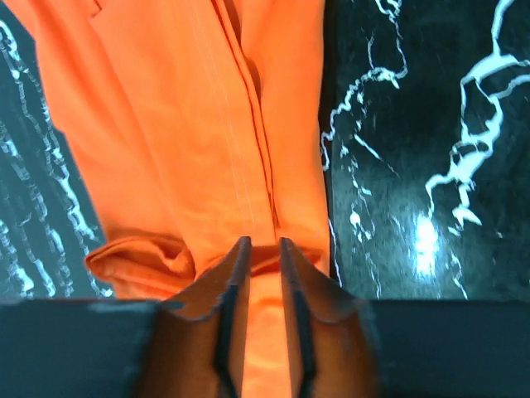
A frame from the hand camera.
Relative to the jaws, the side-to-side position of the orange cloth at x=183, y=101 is five centimetres left.
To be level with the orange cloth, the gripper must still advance nine centimetres.
